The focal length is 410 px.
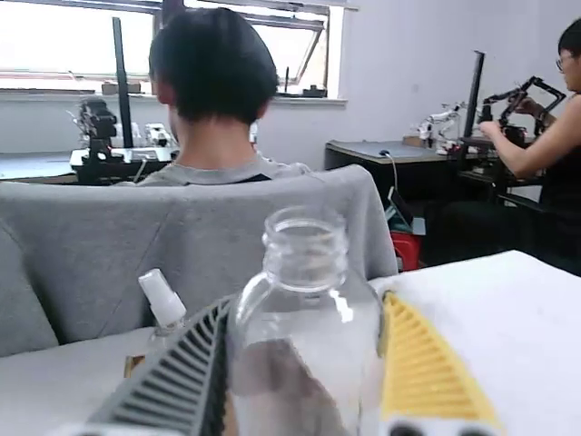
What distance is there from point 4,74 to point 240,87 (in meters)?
2.374

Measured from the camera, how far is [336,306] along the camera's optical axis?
0.341 ft

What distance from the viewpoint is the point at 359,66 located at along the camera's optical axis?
283.8 cm

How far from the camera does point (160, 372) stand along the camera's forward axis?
0.088 m

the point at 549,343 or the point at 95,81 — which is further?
the point at 95,81

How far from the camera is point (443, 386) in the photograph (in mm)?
85

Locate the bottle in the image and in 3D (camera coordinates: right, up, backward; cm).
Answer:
[303, 336], at (0.3, -2.9, -10.2)

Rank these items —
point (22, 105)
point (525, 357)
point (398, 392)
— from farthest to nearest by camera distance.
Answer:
point (22, 105) > point (525, 357) > point (398, 392)

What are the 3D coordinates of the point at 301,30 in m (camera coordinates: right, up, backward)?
(0.066, 1.229, -2.659)

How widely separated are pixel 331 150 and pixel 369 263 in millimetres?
2290

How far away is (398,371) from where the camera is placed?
0.091 meters

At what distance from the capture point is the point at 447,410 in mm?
81

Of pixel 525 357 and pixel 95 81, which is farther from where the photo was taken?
pixel 95 81

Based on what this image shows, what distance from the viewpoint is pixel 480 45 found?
10.037 ft

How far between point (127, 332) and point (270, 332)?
1.741 feet

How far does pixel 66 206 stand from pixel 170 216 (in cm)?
11.9

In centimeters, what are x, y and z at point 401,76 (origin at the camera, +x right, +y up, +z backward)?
(79.2, 103.5, -296.1)

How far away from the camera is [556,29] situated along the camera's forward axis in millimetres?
2767
